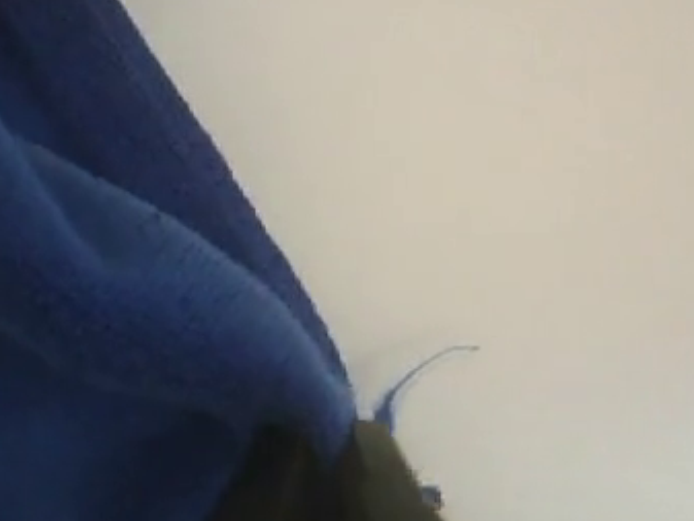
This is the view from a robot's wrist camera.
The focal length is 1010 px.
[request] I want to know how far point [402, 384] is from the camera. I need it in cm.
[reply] 21.3 cm.
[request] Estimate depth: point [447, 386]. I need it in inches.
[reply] 8.6 in.
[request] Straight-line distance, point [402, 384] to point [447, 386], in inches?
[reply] 0.4 in.
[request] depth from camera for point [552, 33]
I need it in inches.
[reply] 9.9 in.
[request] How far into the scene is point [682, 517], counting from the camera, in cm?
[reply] 24.1 cm.
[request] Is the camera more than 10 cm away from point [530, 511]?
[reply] Yes.
